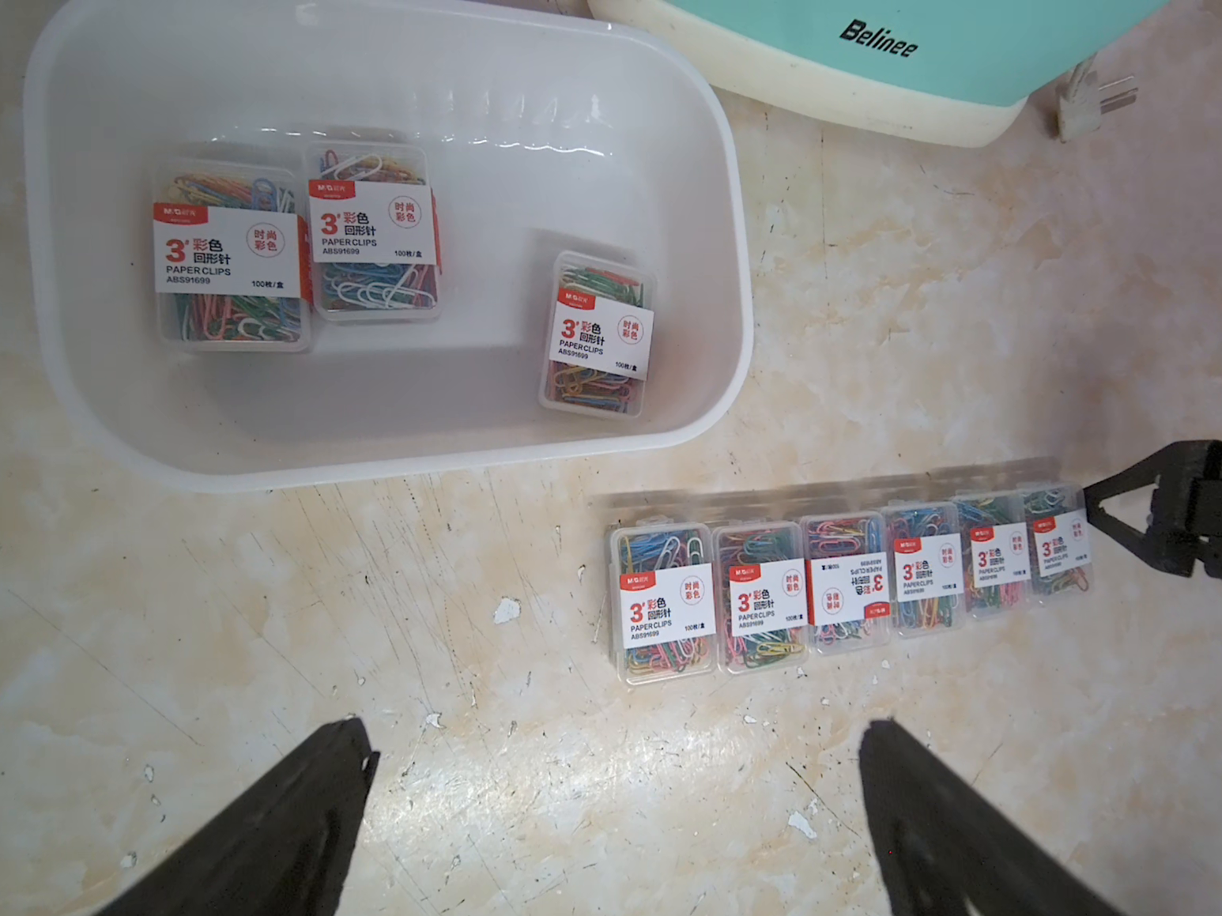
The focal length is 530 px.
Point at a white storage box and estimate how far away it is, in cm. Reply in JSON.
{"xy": [733, 247], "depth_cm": 22.8}
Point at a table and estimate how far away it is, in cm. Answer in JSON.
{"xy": [471, 759], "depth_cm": 24.8}
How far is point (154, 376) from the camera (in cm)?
20.0
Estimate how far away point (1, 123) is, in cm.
20.9
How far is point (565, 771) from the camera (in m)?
0.259
